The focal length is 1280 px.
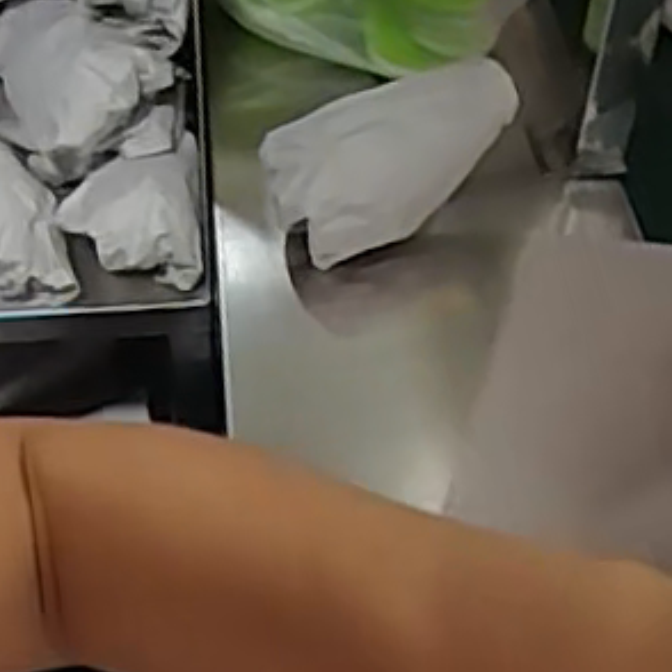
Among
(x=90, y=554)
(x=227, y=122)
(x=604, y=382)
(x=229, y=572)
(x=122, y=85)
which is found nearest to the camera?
(x=229, y=572)

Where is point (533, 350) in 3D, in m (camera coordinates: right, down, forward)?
(0.064, 0.004, 0.427)

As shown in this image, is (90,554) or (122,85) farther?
(122,85)

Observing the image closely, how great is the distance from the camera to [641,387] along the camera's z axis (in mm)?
401

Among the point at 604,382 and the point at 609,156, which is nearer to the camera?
the point at 604,382

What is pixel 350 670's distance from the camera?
30.6 cm

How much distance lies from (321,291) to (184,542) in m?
0.37

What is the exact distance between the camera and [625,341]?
405 mm

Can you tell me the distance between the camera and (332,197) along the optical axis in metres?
0.66

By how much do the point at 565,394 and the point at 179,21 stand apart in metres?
0.40

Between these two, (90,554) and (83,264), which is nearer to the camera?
(90,554)

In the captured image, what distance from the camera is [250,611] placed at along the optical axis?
327 mm

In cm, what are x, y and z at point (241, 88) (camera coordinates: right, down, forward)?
(-6.4, -16.7, 85.6)

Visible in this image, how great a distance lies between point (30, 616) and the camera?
0.39 metres

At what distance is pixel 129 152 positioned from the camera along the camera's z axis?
0.76m

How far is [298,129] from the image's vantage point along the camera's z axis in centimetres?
67.9

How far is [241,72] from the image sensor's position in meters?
0.85

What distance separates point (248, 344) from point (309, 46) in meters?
0.21

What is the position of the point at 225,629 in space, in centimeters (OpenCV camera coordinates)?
(-2.9, 7.6, 34.1)

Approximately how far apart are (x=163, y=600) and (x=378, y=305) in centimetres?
37.0

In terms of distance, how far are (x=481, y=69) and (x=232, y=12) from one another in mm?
211

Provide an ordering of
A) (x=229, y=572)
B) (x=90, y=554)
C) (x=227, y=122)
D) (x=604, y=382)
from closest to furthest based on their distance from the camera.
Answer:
(x=229, y=572)
(x=90, y=554)
(x=604, y=382)
(x=227, y=122)

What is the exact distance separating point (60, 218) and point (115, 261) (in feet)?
0.14
